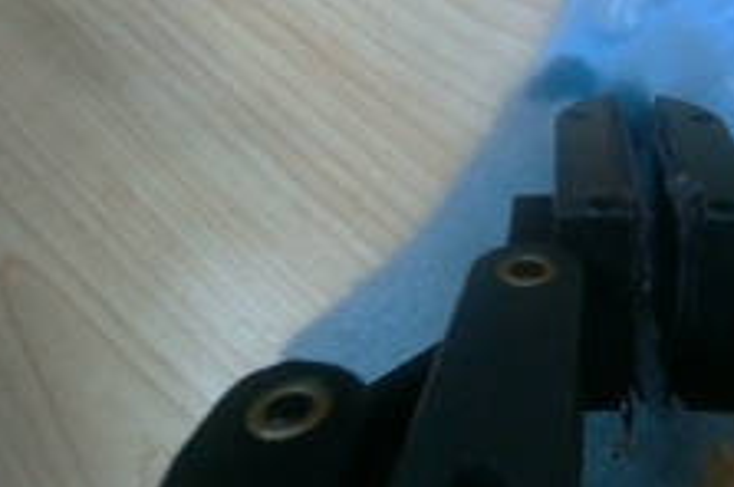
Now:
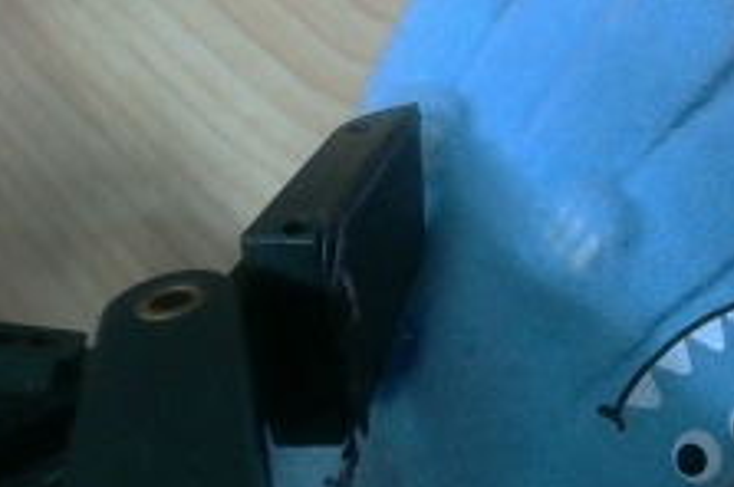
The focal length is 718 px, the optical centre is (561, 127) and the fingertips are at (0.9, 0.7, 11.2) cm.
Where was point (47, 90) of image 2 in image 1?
[213, 6]
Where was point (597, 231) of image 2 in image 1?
out of view
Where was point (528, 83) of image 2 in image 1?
out of view
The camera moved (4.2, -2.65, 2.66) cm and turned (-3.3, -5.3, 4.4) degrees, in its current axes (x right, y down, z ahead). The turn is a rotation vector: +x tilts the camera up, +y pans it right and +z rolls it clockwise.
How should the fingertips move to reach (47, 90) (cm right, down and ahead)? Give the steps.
In image 1: (213, 6)
Lens distortion: small
Without the rotation = (213, 6) rotated by (3.3, 5.3, -4.4) degrees = (279, -7)
Shift in x = 279 - 47 = 232 px
Pixels from centre = 279 - 561 = -282 px
Depth = (focal length * move right - pixels from centre * move ahead) / shift = (718 * 4.2 - (-282) * 2.66) / 232 = (3015.6 - (-750.12)) / 232 = 3765.72 / 232 = 16.2 cm
Right of the camera = (x - centre x) * depth / focal length = (47 - 561) * 16.2 / 718 = -11.6 cm
Down from the camera = (y - centre y) * depth / focal length = (90 - 127) * 16.2 / 718 = -0.8 cm
From the fingertips = (right, down, depth) - fingertips = (-11.6, -0.8, 16.2) - (0.9, 0.7, 11.2) = (-12.5, -1.5, 5.0) cm
Would closing now pinch that exact spot? no
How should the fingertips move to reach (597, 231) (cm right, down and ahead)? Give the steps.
In image 1: out of view, so can't triangulate
Estimated depth: about 8.2 cm
Right of the camera = (x - centre x) * depth / focal length = (597 - 561) * 8.2 / 718 = 0.4 cm
Down from the camera = (y - centre y) * depth / focal length = (231 - 127) * 8.2 / 718 = 1.2 cm
From the fingertips = (right, down, depth) - fingertips = (0.4, 1.2, 8.2) - (0.9, 0.7, 11.2) = (-0.5, 0.5, -3.0) cm
Would closing now pinch that exact spot? maybe
